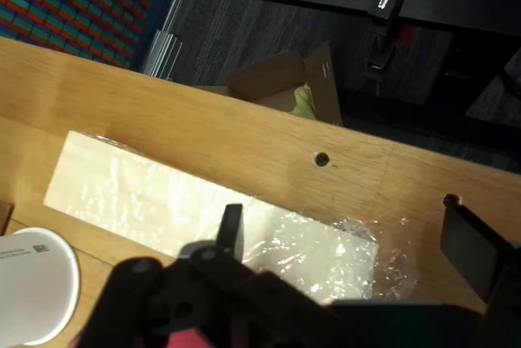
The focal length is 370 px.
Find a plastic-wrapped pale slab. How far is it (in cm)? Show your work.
Location: (130, 195)
Edges: (56, 165), (370, 286)
Size in the image = sqrt((370 - 56)^2 + (286 - 165)^2) = 337 px
Actual size ≈ 21.1 cm
Distance from the camera = focal length * actual size / size in the image = 370 * 21.1 / 337 = 23.2 cm
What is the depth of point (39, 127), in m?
0.312
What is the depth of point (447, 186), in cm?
21.9
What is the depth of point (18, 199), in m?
0.309
